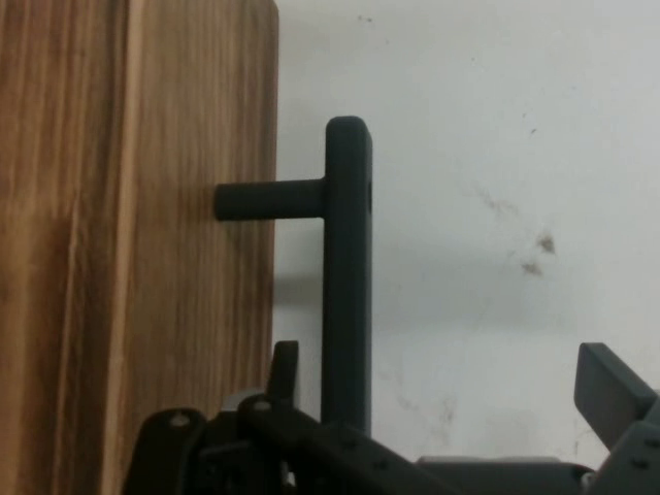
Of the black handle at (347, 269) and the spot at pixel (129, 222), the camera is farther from the black handle at (347, 269).
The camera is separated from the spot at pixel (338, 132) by twenty-one centimetres.
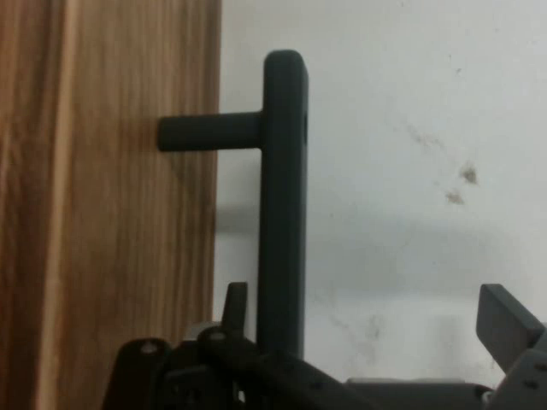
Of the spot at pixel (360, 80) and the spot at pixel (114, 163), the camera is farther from the spot at pixel (360, 80).
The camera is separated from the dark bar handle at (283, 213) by seventeen centimetres.
